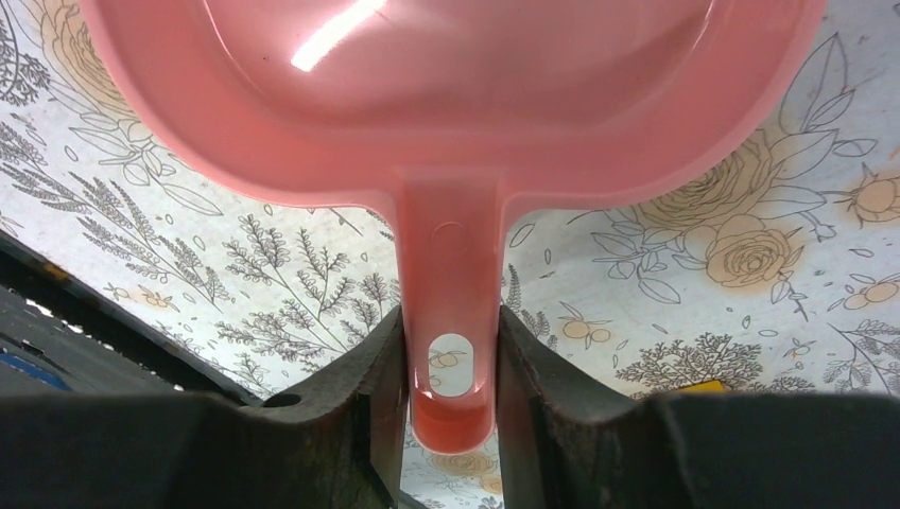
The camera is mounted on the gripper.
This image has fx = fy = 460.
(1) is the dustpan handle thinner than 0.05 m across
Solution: Yes.
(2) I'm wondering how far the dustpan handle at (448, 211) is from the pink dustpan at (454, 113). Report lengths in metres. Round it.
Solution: 0.03 m.
